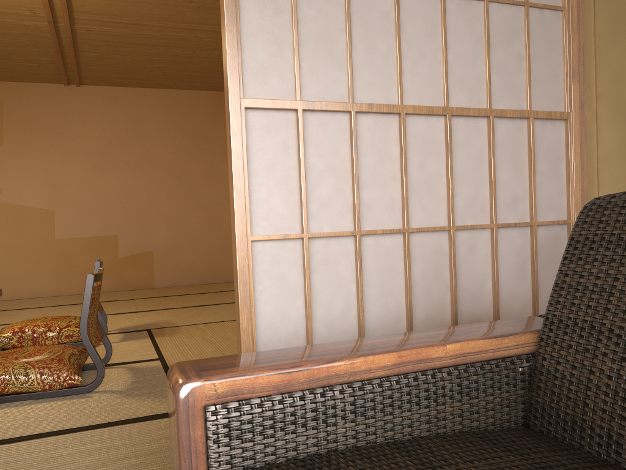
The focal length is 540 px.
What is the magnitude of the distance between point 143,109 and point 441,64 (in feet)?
15.8

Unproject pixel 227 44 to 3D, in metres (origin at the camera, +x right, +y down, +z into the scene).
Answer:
(-0.18, -0.43, 1.15)

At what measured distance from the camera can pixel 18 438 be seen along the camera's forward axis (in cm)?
196

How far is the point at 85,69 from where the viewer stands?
5871 mm

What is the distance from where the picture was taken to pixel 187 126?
694 centimetres

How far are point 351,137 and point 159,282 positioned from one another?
5.99m

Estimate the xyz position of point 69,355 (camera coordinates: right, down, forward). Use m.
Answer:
(-1.19, 0.54, 2.66)

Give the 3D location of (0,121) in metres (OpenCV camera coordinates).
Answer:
(-3.56, -1.42, 6.19)

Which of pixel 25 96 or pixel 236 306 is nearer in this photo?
pixel 236 306

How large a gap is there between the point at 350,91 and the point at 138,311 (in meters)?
4.15

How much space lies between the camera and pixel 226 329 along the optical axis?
387 cm

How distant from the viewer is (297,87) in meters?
1.23

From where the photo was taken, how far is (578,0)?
1495 millimetres

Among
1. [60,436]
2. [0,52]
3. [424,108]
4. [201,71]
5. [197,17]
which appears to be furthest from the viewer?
[201,71]

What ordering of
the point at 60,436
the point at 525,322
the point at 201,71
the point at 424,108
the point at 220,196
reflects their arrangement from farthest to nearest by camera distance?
the point at 220,196 → the point at 201,71 → the point at 60,436 → the point at 424,108 → the point at 525,322

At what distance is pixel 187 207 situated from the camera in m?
6.97

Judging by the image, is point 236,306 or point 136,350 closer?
point 236,306

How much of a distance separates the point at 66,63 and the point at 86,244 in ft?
6.87

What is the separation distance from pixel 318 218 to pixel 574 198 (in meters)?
1.15

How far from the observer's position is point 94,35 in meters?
4.86

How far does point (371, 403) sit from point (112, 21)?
4659mm

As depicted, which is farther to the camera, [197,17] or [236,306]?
[197,17]

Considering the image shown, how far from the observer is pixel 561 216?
11.0ft
